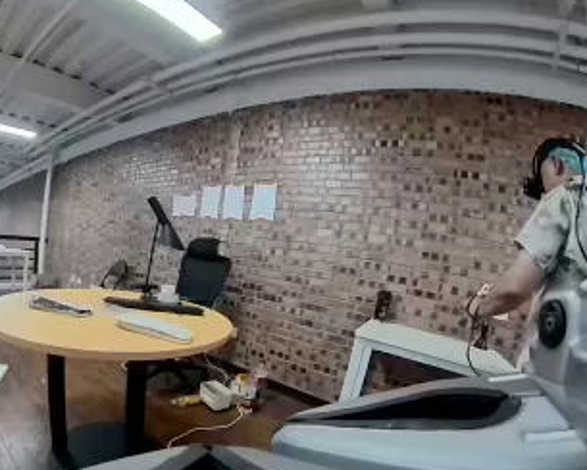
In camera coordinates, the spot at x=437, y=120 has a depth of 203.8cm.
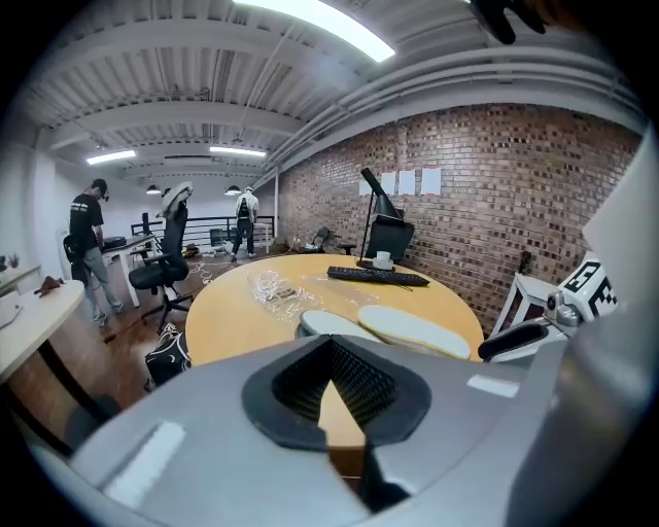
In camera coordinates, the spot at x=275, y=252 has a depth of 393.3cm.
